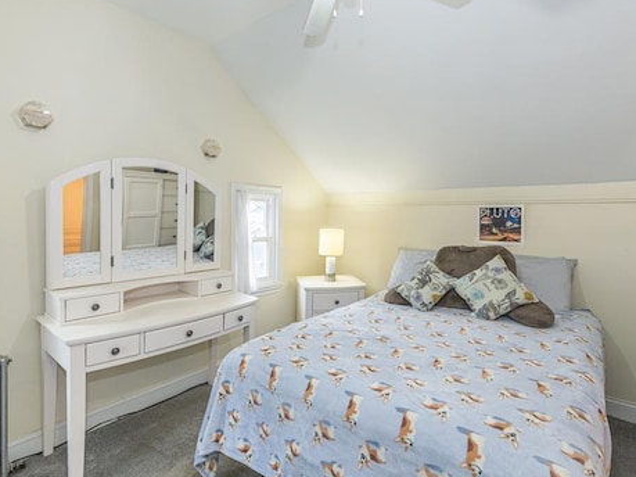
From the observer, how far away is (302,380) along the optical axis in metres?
1.64

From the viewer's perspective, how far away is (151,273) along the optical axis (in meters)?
2.53

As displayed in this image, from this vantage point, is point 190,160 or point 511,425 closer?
point 511,425

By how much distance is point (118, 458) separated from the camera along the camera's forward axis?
221 centimetres

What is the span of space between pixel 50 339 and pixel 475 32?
9.39ft

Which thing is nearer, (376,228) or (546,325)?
(546,325)

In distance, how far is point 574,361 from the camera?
168cm

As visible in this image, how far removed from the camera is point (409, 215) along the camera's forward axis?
3.48m

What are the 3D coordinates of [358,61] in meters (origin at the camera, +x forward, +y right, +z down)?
(2.42, 0.28, -1.20)

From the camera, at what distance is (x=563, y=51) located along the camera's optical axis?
188 cm

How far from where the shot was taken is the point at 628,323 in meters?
2.48

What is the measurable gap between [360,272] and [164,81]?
2.47 meters

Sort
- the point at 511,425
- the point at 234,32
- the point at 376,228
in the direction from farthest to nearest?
the point at 376,228 → the point at 234,32 → the point at 511,425

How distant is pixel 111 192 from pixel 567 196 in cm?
316

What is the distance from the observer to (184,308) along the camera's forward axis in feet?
7.99

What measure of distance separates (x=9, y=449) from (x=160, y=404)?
0.84 metres

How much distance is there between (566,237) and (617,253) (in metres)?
0.33

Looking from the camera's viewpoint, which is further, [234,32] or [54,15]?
[234,32]

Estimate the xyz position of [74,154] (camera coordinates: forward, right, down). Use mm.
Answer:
(2248, -1436, -503)

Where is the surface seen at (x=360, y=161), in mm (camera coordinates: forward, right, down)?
(3353, 405, -717)

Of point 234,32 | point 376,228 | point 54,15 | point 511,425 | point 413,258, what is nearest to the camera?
point 511,425

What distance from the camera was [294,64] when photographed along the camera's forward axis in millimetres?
2637

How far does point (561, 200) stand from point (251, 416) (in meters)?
2.60
